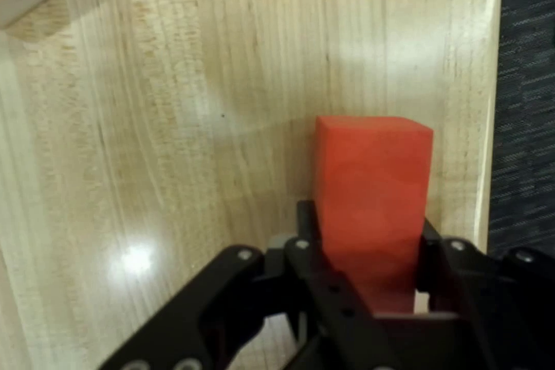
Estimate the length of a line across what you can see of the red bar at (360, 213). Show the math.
True size ≈ 3.9 cm
Edge pixels: (317, 212), (424, 216)
Size in the image = √((424 - 317)² + (216 - 212)²) = 107 px
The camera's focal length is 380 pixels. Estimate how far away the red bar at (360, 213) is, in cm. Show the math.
Depth = focal length · true size / size in the image = 380 · 3.9 / 107 = 13.9 cm
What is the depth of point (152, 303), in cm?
18.9
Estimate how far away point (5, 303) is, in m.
0.184
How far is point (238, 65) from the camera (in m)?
0.167
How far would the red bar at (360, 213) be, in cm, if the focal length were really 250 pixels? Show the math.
Depth = focal length · true size / size in the image = 250 · 3.9 / 107 = 9.1 cm
